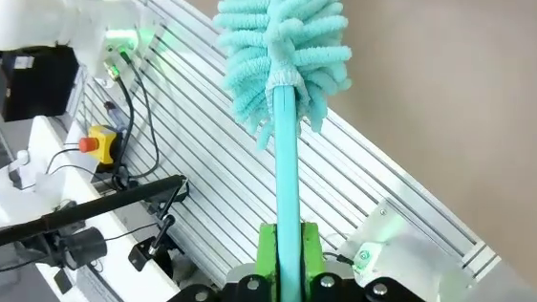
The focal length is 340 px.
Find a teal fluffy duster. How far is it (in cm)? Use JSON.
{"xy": [282, 19], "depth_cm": 13.9}
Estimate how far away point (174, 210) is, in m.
0.77
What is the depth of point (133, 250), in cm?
68.9
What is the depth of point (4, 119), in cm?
170.2
